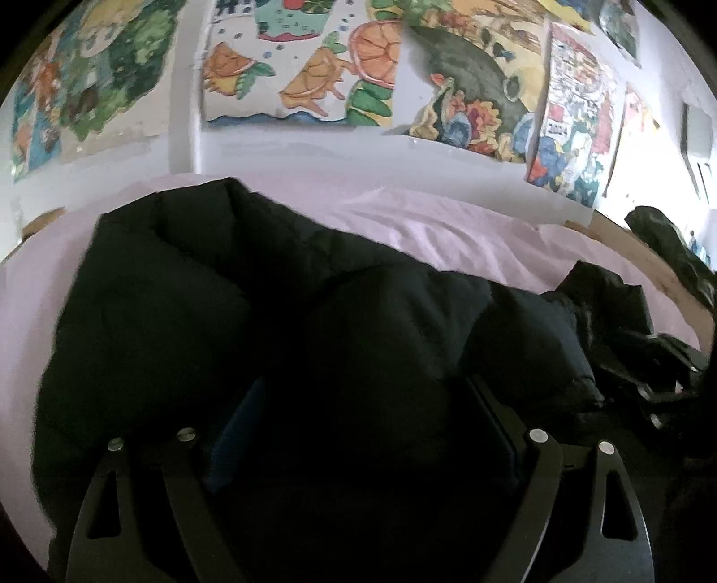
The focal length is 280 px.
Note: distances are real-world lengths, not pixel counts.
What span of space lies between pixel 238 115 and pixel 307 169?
12.8 centimetres

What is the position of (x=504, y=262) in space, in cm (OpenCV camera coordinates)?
(16.2, -4.5, 27.2)

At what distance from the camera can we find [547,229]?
13.72 inches

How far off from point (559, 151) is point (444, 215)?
1.163 ft

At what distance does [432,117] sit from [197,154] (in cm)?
34.2

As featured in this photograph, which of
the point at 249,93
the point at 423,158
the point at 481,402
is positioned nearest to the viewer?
the point at 481,402

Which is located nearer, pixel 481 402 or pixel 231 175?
pixel 481 402

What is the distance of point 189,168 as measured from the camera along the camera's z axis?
297 mm

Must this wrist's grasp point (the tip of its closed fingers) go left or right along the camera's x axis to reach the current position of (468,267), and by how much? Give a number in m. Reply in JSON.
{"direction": "right", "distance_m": 0.107}

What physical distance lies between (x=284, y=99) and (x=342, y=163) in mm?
126

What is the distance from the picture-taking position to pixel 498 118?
0.33m

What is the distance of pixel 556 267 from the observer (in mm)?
282

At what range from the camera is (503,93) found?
0.30 metres

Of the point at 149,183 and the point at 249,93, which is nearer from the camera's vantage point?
the point at 149,183

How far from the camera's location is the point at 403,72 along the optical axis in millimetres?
274

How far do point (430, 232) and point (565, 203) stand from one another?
0.44m

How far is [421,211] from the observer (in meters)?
0.30

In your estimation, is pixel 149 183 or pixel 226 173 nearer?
pixel 149 183

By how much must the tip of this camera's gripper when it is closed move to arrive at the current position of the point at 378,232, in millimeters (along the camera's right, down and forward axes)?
(17, -96, 101)

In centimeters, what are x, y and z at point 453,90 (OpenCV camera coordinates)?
(14.0, -31.4, 29.7)

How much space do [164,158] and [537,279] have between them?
515 mm

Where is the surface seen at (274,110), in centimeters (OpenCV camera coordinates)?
(-11.1, -24.9, 27.6)

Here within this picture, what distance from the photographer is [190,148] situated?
281 millimetres

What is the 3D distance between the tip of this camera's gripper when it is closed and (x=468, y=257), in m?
0.19

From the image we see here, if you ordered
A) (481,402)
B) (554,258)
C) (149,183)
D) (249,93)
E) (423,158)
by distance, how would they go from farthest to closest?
(423,158)
(554,258)
(249,93)
(149,183)
(481,402)

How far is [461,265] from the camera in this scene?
0.25 metres

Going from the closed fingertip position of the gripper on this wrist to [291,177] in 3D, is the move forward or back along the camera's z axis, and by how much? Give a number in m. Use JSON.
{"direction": "forward", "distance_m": 0.159}
